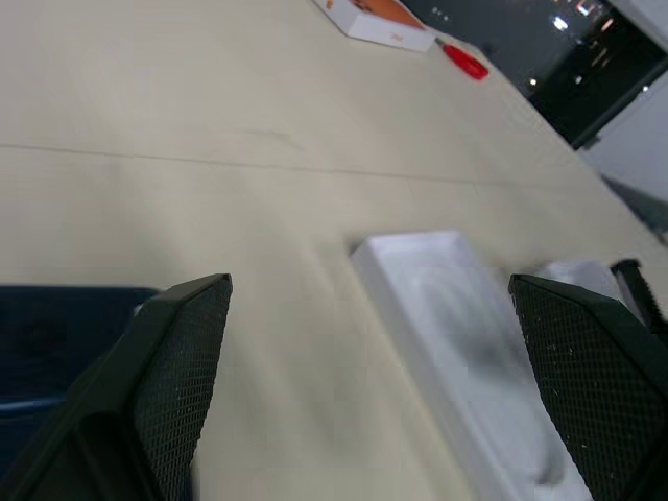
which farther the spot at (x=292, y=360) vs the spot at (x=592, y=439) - the spot at (x=292, y=360)
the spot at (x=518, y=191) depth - 43.8 centimetres
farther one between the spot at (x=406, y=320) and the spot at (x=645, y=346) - the spot at (x=406, y=320)
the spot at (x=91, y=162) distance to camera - 20.9 centimetres
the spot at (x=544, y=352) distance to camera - 8.7 centimetres
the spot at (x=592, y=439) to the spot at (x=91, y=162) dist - 23.3 centimetres
